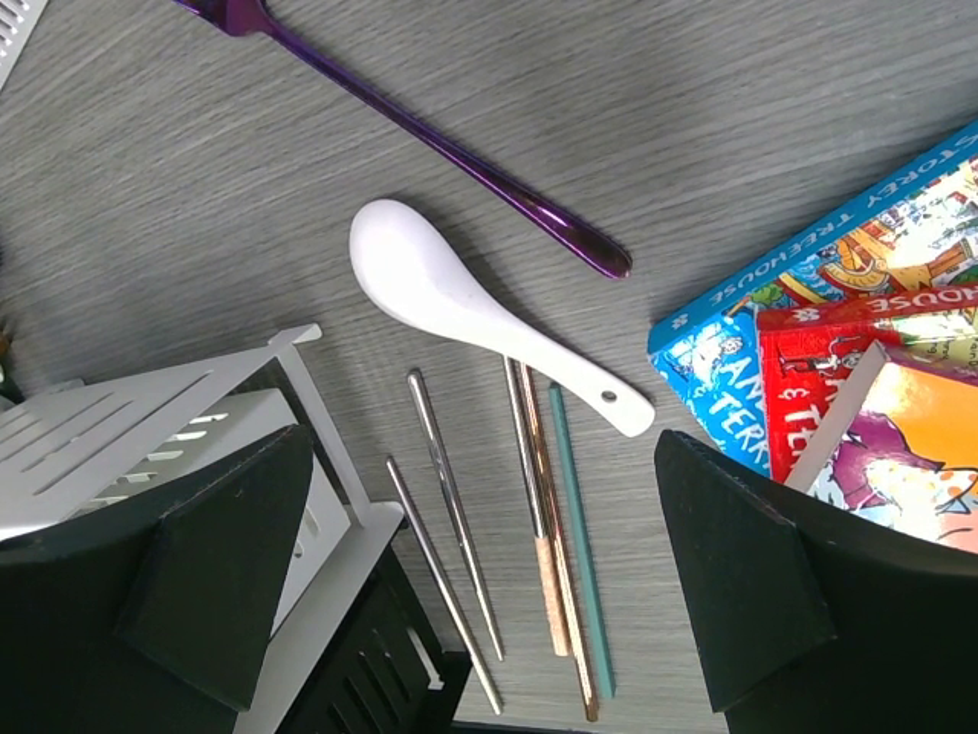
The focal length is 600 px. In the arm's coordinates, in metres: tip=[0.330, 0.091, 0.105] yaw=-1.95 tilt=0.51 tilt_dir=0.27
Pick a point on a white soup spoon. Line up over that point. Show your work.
White soup spoon: at (460, 298)
Spot straight below the gripper: (561, 310)
Gap right in the picture ≈ -0.034 m
Gap up in the picture ≈ 0.007 m
Picture right, in the arm's axes = (cos(yaw), sin(yaw)) = (cos(-1.95), sin(-1.95)) = (-0.370, -0.929)
Picture up, in the arm's axes = (-sin(yaw), cos(yaw)) = (0.929, -0.370)
Move = gap right * picture right + gap up * picture up = -0.034 * (-0.370, -0.929) + 0.007 * (0.929, -0.370) = (0.019, 0.029) m
Goal = tip + move = (0.330, 0.091) + (0.019, 0.029) = (0.349, 0.120) m
Length of the move = sqrt(0.019^2 + 0.029^2) = 0.035 m
Lined up already (within 0.02 m)? 0.035 >= 0.02, so no
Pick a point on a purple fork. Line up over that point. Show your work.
Purple fork: at (430, 138)
Spot straight below the gripper: (561, 310)
Gap right in the picture ≈ -0.049 m
Gap up in the picture ≈ 0.060 m
Picture right, in the arm's axes = (cos(yaw), sin(yaw)) = (cos(-1.95), sin(-1.95)) = (-0.370, -0.929)
Picture up, in the arm's axes = (-sin(yaw), cos(yaw)) = (0.929, -0.370)
Move = gap right * picture right + gap up * picture up = -0.049 * (-0.370, -0.929) + 0.060 * (0.929, -0.370) = (0.074, 0.023) m
Goal = tip + move = (0.330, 0.091) + (0.074, 0.023) = (0.404, 0.114) m
Length of the move = sqrt(0.074^2 + 0.023^2) = 0.077 m
Lined up already (within 0.02 m)? 0.077 >= 0.02, so no
